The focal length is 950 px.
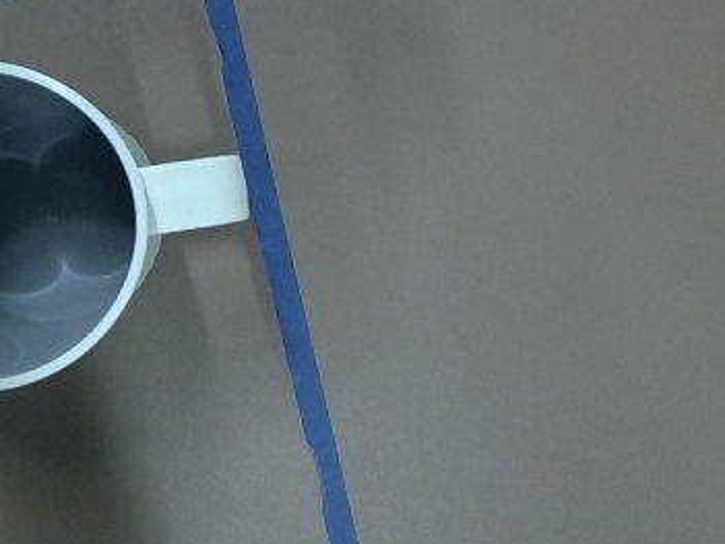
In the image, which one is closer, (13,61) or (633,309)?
(13,61)

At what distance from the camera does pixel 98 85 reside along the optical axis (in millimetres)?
324

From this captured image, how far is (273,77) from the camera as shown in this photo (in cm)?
33.1

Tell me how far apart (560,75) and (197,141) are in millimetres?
132

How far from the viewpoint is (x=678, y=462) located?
1.186 feet

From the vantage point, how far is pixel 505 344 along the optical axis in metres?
0.350

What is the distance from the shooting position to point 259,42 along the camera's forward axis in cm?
32.9

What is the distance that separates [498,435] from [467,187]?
9.0cm

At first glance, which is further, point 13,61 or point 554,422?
point 554,422

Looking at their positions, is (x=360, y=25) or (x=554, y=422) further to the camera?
(x=554, y=422)

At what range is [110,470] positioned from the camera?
1.109 feet

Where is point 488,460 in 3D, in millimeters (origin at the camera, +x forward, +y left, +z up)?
(353, -45, -67)

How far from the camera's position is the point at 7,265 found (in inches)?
12.74

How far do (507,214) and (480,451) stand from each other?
3.37 inches

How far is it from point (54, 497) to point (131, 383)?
0.048 meters

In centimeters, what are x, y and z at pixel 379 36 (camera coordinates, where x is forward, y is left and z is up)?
(33.3, -0.6, 8.3)

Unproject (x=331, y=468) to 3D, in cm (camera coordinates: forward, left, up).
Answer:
(34.7, 1.1, -6.9)

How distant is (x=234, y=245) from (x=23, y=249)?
0.073m

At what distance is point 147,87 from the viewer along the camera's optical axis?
0.326 meters

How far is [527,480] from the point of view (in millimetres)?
356

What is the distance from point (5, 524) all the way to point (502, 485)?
0.176m
